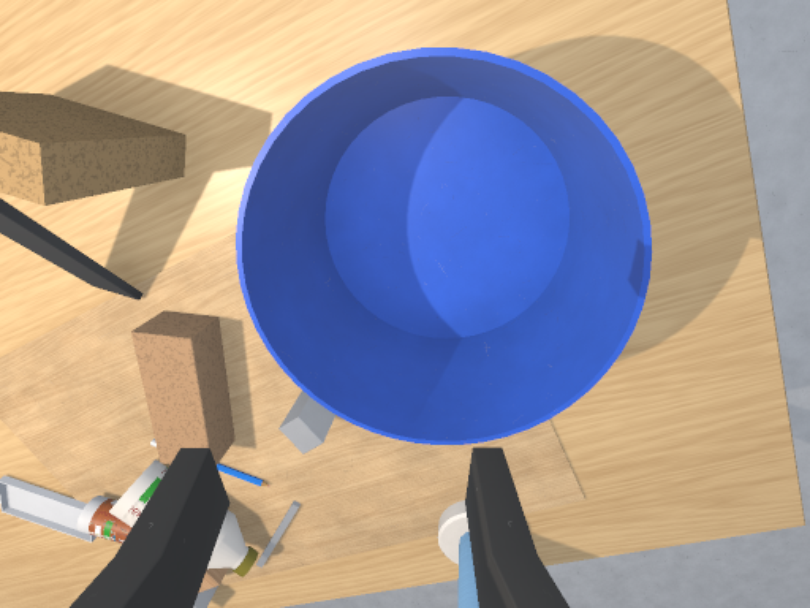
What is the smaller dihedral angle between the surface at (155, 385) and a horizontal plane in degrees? About 0°.
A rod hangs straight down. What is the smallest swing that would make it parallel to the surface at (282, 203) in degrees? About 5°.
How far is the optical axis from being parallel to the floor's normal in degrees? About 24°.
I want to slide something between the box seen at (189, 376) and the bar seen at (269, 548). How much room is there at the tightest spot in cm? About 10 cm.
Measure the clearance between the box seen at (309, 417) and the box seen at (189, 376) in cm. About 8 cm.
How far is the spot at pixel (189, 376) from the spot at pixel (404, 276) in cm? About 22 cm.
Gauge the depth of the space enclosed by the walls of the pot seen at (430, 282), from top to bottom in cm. About 13 cm.
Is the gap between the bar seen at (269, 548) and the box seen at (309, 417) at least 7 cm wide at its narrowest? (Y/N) Y.
